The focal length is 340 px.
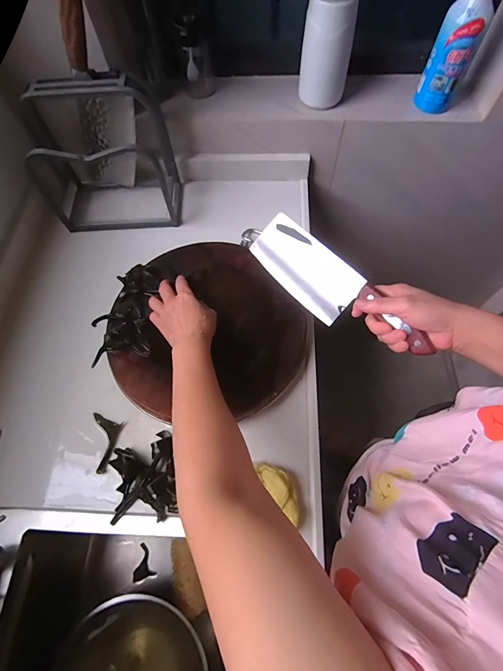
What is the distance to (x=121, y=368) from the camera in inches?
19.46

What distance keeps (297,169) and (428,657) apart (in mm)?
721

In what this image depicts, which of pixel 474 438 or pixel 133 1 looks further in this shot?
pixel 133 1

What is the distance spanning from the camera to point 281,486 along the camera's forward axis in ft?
1.484

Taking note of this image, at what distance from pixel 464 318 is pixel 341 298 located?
140mm

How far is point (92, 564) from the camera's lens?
25.75 inches

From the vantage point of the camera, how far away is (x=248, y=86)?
65.9 centimetres

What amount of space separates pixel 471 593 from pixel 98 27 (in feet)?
2.510

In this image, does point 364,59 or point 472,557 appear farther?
point 364,59

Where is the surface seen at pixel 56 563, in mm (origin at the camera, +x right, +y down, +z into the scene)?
(-354, 414, 615)

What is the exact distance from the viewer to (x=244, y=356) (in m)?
0.502

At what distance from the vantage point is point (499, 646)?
148 millimetres

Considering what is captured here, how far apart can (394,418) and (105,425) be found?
1.133 m

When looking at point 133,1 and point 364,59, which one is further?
point 364,59

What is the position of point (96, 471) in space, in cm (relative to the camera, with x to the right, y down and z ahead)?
(-21.5, 18.8, 47.0)

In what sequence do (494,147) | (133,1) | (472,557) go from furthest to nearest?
(494,147) → (133,1) → (472,557)

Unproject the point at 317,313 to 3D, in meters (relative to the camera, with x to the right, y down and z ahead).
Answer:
(0.089, -0.029, 0.457)

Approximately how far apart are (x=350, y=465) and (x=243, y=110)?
1.154 meters

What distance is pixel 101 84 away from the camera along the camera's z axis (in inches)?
20.22

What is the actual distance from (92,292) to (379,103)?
26.12 inches

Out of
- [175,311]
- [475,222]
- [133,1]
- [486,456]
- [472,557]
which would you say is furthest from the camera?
[475,222]

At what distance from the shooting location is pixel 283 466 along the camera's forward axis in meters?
0.481

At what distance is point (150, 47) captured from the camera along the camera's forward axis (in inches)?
23.29
